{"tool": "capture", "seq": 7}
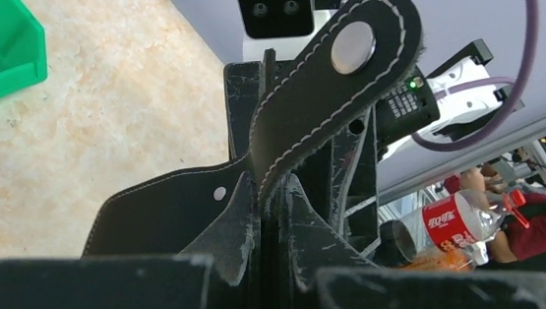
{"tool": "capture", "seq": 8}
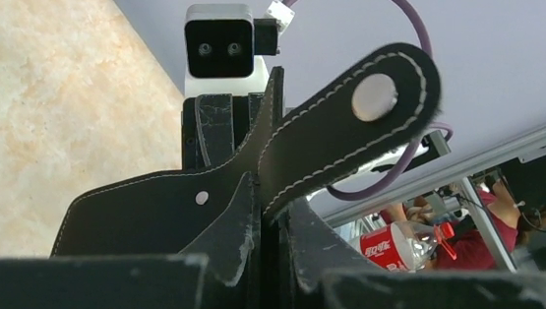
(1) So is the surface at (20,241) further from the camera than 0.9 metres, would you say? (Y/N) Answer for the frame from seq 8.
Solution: N.
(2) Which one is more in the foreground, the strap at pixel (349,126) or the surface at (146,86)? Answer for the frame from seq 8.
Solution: The strap at pixel (349,126), it seems.
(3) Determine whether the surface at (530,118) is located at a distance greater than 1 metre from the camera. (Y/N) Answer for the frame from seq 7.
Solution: N.
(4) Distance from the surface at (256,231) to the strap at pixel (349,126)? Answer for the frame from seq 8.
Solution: Around 0.03 metres.
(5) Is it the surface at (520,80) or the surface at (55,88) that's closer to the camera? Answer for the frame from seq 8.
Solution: Closer: the surface at (55,88)
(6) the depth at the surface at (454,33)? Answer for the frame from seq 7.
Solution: Close to 0.77 metres.
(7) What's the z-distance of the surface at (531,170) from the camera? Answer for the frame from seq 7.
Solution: Somewhere near 1.06 metres.
